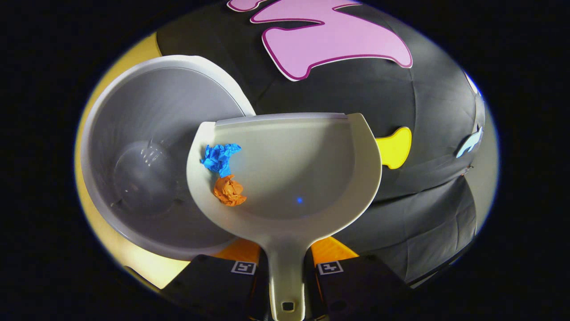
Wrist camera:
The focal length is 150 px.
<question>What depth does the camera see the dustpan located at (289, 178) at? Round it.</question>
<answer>approximately 17 centimetres</answer>
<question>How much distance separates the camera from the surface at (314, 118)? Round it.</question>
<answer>approximately 18 centimetres</answer>
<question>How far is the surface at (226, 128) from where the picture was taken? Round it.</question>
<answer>approximately 18 centimetres</answer>
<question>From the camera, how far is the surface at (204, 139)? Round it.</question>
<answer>approximately 15 centimetres</answer>
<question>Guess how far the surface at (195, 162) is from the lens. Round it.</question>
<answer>approximately 13 centimetres</answer>
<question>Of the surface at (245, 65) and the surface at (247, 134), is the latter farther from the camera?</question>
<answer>no</answer>
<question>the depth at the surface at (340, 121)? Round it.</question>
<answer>approximately 18 centimetres</answer>
